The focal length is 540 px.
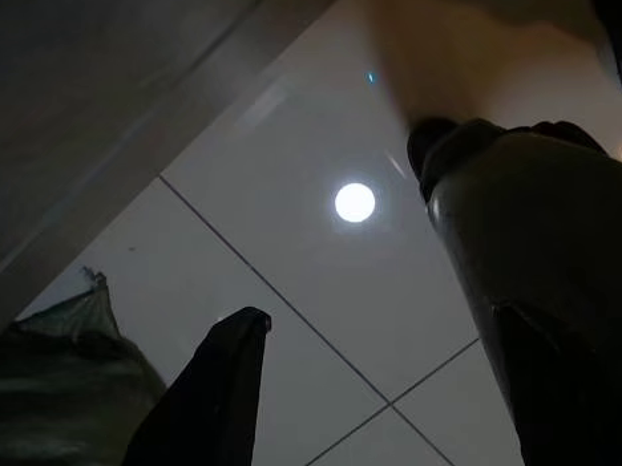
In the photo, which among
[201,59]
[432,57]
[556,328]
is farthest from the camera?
[432,57]

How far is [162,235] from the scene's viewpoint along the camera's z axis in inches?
24.90

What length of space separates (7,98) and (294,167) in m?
0.47

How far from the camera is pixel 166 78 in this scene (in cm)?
26.7

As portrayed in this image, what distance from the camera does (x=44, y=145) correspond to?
0.658ft

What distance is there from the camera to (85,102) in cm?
19.8

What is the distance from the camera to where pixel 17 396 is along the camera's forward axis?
0.58 m

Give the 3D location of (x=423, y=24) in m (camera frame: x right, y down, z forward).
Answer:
(0.114, -0.212, 0.550)

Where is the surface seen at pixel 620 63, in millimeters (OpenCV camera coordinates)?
(312, -172, 534)

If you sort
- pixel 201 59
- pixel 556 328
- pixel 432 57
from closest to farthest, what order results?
pixel 556 328, pixel 201 59, pixel 432 57

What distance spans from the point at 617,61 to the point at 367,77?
255 millimetres

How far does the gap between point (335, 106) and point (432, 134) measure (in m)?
0.11

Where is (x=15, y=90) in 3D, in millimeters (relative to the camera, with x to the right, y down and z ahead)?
(-75, -36, 144)

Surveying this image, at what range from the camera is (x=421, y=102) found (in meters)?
0.57

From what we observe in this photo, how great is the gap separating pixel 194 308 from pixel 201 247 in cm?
7.7

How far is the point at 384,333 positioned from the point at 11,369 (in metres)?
0.42

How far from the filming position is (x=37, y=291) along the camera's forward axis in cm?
57.0

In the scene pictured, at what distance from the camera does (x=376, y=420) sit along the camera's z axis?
0.69 meters

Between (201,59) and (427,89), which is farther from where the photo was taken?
(427,89)

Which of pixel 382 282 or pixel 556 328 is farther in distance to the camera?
pixel 382 282

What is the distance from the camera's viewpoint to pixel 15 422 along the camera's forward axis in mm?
553

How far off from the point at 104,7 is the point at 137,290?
543 millimetres
